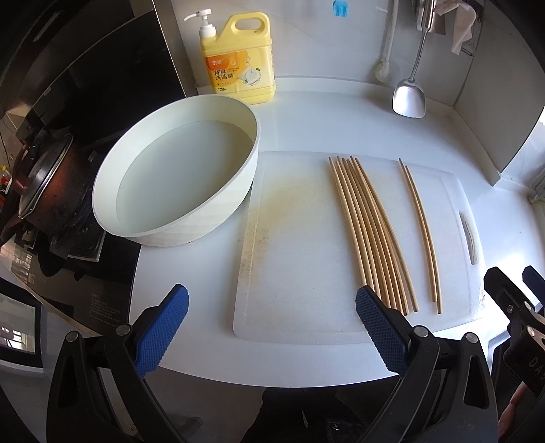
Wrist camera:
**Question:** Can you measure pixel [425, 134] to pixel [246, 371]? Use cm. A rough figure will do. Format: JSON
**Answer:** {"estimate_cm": 56}

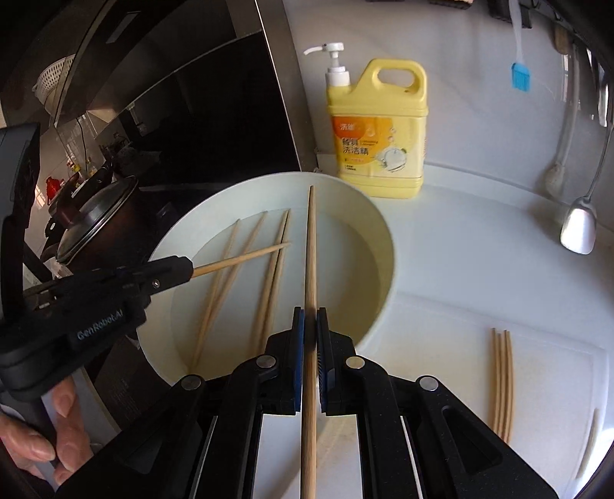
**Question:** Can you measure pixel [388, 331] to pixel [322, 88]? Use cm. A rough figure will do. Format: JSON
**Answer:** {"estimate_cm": 38}

